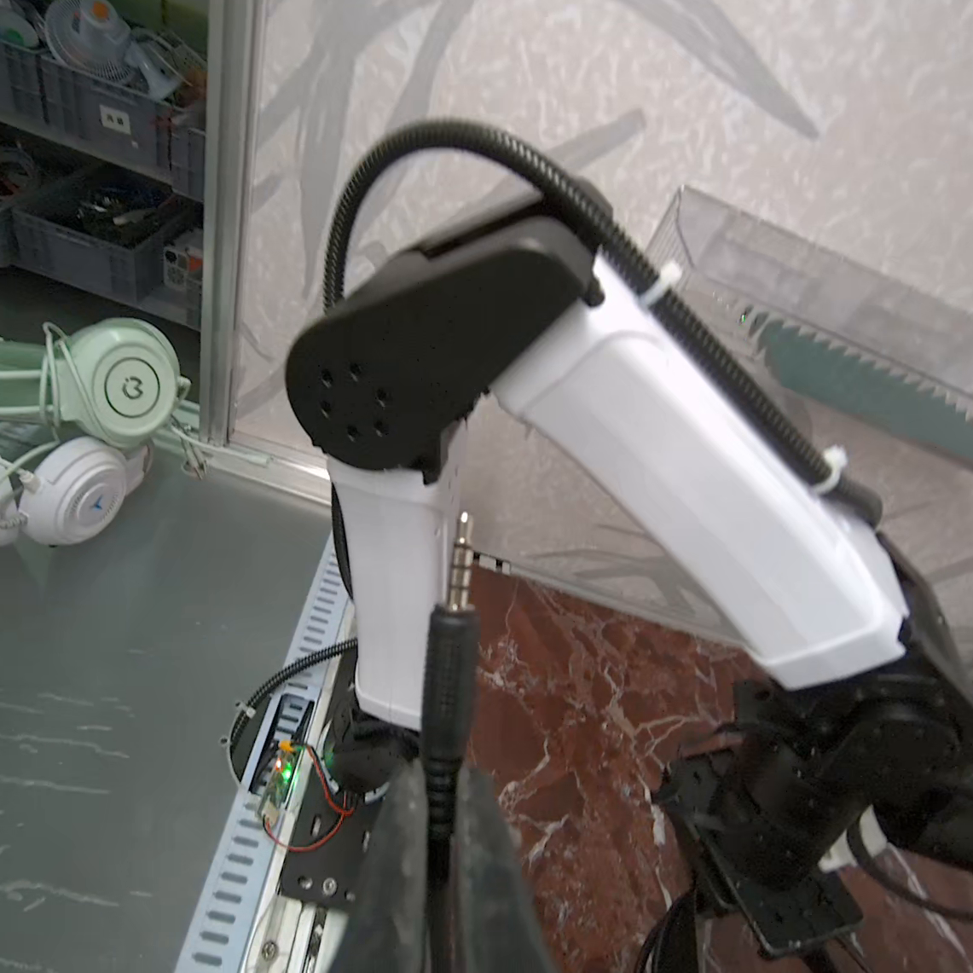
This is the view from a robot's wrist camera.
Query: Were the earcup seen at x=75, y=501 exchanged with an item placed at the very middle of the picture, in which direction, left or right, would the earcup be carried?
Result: right
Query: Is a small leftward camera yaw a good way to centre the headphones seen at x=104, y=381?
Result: yes
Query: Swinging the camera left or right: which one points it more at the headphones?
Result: left
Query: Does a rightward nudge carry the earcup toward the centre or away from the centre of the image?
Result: toward the centre
